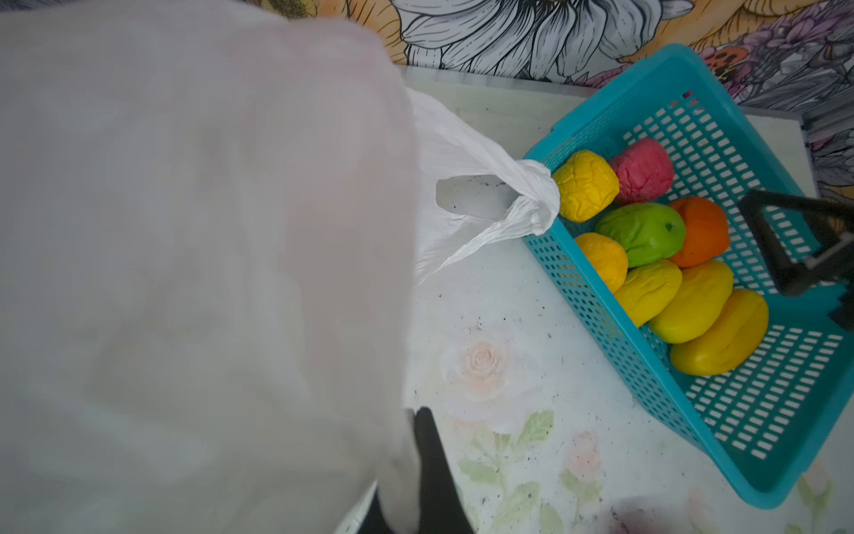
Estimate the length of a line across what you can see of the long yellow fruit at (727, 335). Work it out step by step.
True size ≈ 12.6 cm
Edges: (686, 373), (765, 301)
Apparent size = √((765 - 686)² + (373 - 301)²) = 107 px
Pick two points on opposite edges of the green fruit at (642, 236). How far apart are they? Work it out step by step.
True size ≈ 6.3 cm
Edges: (633, 204), (650, 262)
Apparent size = √((650 - 633)² + (262 - 204)²) = 60 px
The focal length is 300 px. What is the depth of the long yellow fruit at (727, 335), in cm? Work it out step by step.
Distance = focal length · true size / apparent size = 300 · 12.6 / 107 = 35.3 cm
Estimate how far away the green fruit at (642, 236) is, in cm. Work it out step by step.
Distance = focal length · true size / apparent size = 300 · 6.3 / 60 = 31.5 cm
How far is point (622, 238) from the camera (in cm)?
33.3
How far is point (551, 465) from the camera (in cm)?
32.9
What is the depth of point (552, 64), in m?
0.398
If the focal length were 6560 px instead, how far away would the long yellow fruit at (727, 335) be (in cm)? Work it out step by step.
Distance = focal length · true size / apparent size = 6560 · 12.6 / 107 = 772.5 cm
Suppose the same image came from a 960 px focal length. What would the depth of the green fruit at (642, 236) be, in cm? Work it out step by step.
Distance = focal length · true size / apparent size = 960 · 6.3 / 60 = 100.8 cm
